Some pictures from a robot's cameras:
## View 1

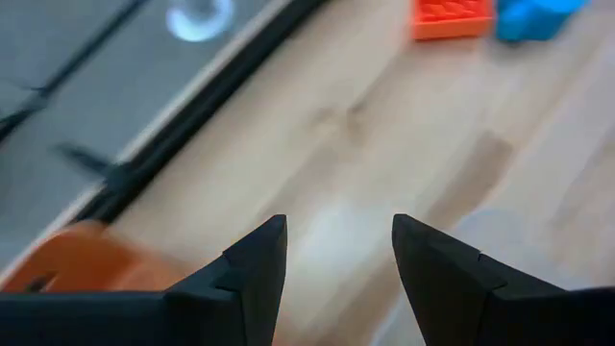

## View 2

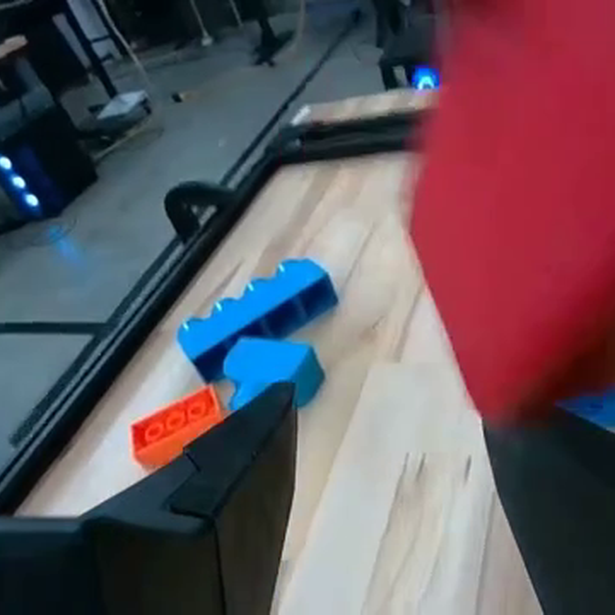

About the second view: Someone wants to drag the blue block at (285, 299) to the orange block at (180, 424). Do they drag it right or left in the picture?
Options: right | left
left
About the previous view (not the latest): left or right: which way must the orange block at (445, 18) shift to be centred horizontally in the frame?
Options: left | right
left
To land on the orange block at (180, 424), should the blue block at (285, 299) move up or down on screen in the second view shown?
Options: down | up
down
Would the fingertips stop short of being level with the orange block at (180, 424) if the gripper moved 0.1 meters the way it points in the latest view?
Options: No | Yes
Yes
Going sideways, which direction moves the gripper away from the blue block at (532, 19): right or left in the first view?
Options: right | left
left
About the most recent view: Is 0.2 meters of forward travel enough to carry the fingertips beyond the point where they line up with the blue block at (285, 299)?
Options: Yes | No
No
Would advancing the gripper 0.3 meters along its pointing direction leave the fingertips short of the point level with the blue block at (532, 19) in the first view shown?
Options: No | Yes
No
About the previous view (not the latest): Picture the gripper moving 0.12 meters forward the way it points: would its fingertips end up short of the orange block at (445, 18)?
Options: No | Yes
Yes
